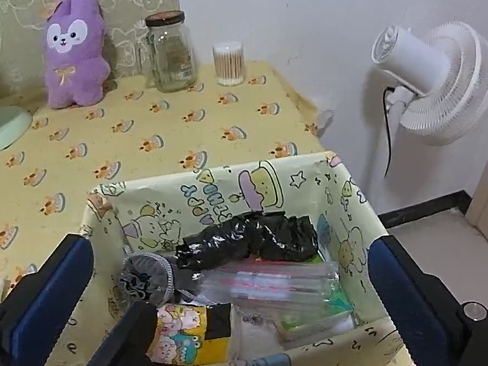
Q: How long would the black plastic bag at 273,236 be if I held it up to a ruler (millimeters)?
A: about 103mm
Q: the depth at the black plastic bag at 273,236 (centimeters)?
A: about 24.0cm
